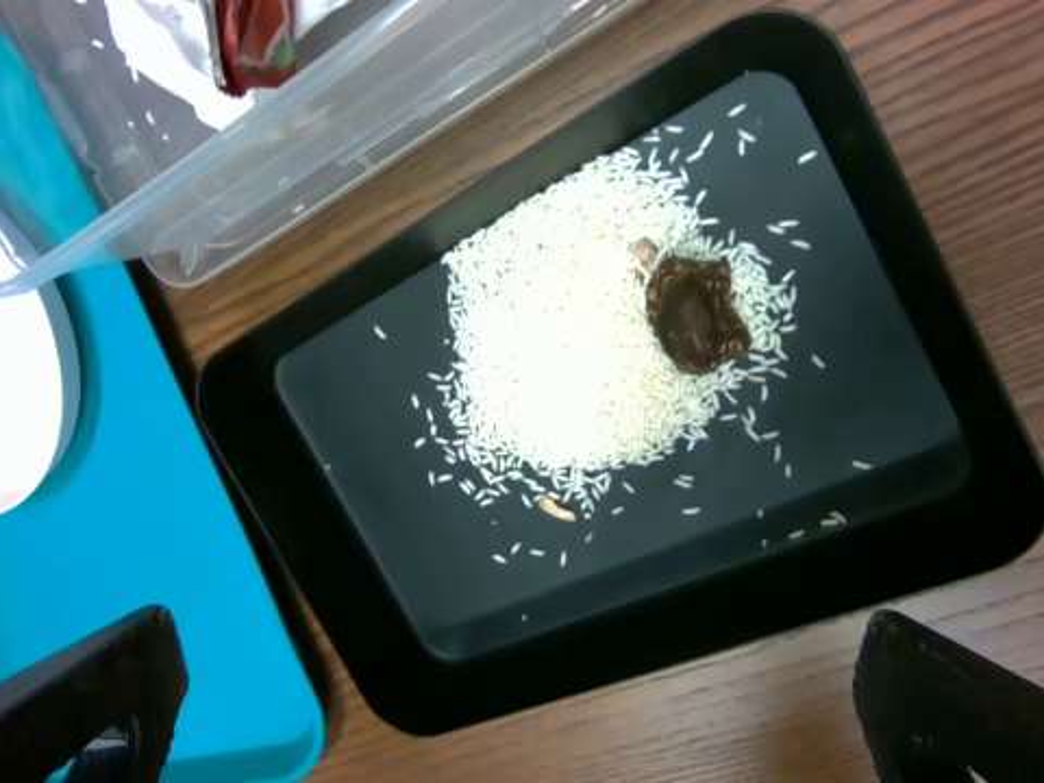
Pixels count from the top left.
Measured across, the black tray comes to 279 mm.
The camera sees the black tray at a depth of 331 mm.
